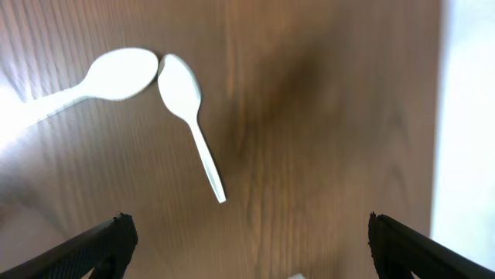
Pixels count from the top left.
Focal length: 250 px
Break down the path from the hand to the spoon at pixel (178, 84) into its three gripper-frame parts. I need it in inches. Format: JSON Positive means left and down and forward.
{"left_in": 2.8, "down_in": -0.5, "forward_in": 7.0}

